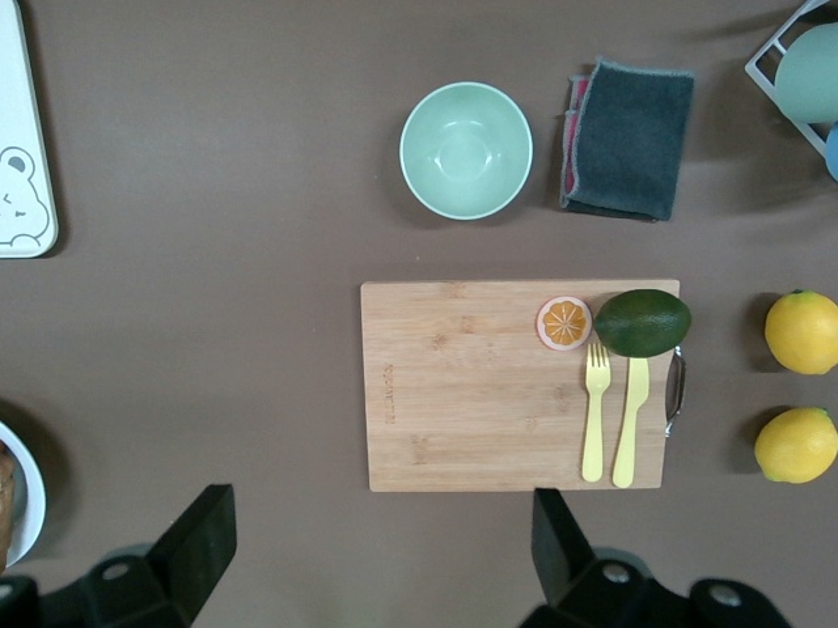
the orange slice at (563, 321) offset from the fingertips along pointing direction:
363 millimeters
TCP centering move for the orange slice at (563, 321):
Right 161 millimeters, up 12 millimeters
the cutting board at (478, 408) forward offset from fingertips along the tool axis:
378 millimeters
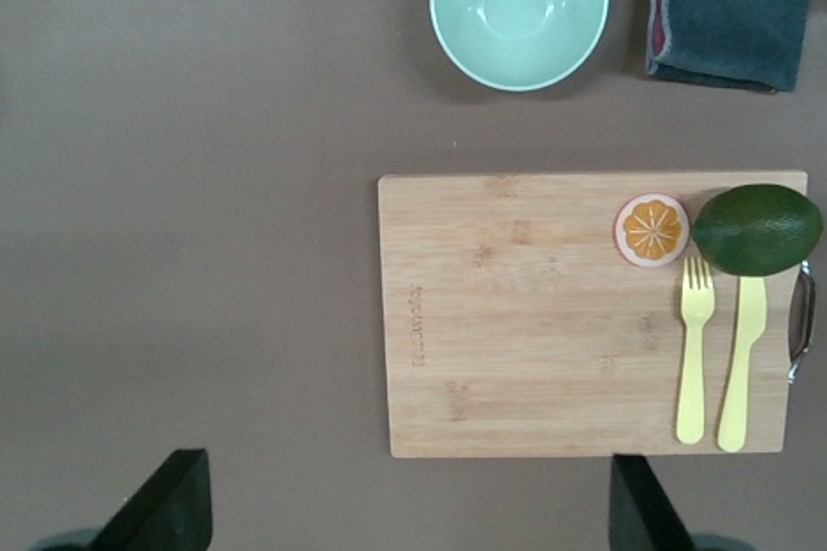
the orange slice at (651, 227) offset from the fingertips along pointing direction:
362 millimeters
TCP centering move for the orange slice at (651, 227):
Right 160 millimeters, up 14 millimeters
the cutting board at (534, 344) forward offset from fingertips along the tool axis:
378 millimeters
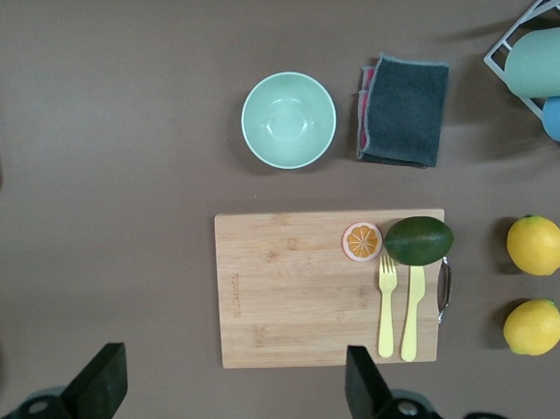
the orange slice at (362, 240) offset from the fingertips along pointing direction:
370 millimeters
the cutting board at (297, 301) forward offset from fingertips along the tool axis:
380 millimeters
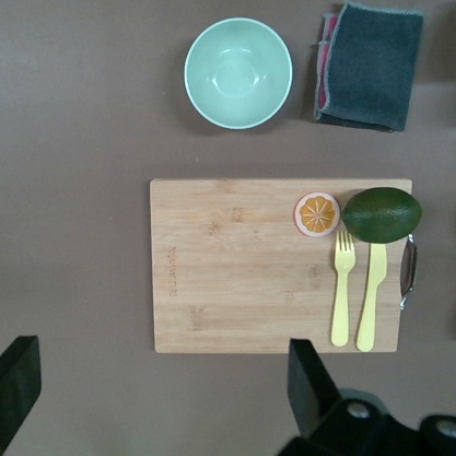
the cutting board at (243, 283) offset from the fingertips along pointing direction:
382 millimeters
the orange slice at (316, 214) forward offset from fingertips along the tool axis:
369 millimeters
